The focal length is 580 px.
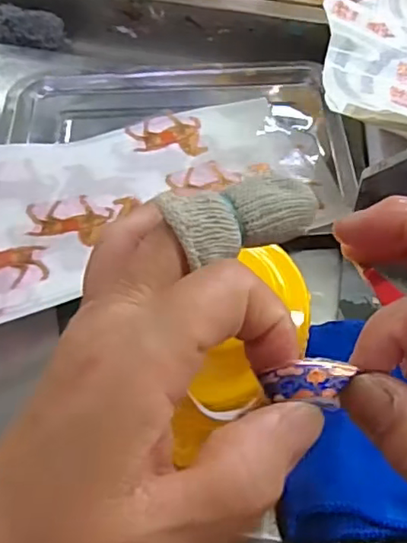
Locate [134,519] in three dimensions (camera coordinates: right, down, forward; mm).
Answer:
(-16, 59, 146)

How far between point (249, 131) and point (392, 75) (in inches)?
5.28

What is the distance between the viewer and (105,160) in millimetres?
507

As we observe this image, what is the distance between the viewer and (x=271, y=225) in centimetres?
19.3

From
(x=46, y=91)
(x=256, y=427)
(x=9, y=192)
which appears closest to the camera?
(x=256, y=427)

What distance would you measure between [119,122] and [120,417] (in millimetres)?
434

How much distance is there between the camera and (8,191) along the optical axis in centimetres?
47.8

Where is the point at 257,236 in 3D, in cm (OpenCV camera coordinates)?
(1.9, -1.2, 19.2)

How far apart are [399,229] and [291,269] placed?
0.254 ft

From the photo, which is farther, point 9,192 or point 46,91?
point 46,91

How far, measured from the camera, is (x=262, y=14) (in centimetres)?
54.1

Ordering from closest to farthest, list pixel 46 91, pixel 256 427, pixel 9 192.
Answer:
pixel 256 427 < pixel 9 192 < pixel 46 91

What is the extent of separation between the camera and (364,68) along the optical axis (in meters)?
0.46

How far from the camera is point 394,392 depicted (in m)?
0.17

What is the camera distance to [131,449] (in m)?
0.15

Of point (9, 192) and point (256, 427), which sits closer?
point (256, 427)

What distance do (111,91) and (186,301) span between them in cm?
42.3

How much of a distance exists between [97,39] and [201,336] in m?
0.52

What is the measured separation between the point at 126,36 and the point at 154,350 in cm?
52.4

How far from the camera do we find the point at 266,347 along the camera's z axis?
6.84 inches

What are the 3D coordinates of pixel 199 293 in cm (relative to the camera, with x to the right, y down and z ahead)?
(0.0, 0.6, 16.6)

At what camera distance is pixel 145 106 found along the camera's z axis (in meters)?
0.55
